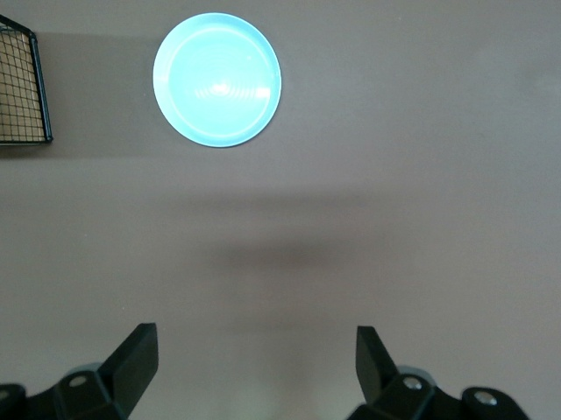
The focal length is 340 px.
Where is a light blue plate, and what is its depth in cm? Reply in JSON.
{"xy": [216, 70], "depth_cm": 50.2}
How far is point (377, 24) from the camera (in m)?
0.499
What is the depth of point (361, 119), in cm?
52.7
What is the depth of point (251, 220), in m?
0.555
